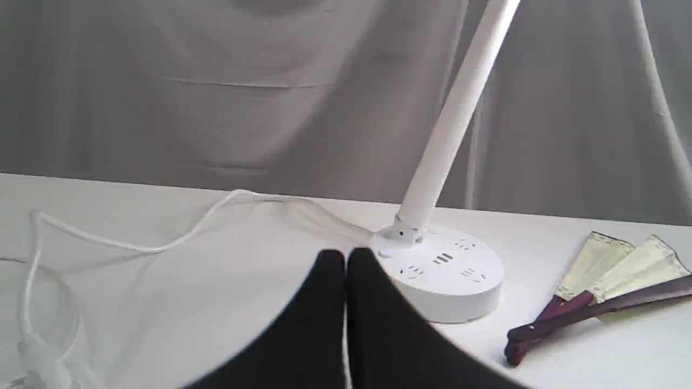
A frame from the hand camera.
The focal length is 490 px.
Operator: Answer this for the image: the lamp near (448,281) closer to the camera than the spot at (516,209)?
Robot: Yes.
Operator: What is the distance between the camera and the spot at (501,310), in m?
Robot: 0.491
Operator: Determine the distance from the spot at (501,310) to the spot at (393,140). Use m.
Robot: 0.940
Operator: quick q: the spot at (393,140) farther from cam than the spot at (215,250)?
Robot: Yes.
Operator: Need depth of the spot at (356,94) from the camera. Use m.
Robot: 1.376
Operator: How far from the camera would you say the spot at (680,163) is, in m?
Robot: 1.459
